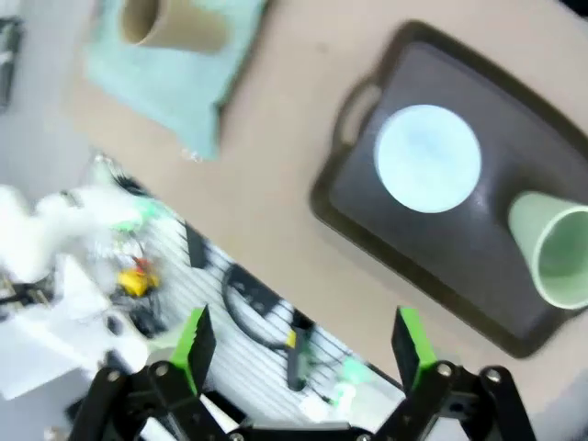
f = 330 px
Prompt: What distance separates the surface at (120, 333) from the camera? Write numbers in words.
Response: thirty-six inches

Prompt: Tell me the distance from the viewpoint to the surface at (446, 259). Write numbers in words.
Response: sixteen inches

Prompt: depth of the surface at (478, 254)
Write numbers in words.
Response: fifteen inches

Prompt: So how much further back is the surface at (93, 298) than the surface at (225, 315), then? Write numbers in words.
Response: five inches

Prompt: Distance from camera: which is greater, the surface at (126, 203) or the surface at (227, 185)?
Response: the surface at (126, 203)

